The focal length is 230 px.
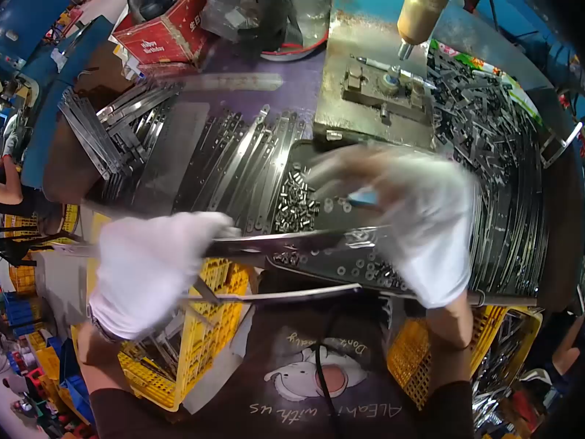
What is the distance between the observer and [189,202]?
40.6 cm

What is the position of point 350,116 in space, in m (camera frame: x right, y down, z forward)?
(0.080, -0.137, 0.272)

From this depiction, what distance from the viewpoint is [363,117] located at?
0.890ft

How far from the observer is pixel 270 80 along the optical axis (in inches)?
16.48

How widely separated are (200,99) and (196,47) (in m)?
0.150

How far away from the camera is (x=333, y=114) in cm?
27.3

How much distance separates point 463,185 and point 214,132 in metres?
0.435

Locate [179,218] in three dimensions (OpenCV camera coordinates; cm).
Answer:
(-7.7, 0.0, 13.9)

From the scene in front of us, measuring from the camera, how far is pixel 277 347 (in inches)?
12.28

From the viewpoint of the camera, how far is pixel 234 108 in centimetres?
41.8

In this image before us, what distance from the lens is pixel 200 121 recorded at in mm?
421

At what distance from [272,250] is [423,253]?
240 mm

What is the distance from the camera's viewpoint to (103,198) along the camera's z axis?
41.9 centimetres

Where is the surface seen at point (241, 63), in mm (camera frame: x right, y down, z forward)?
(-113, -367, 427)

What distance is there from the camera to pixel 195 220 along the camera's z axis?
140 mm
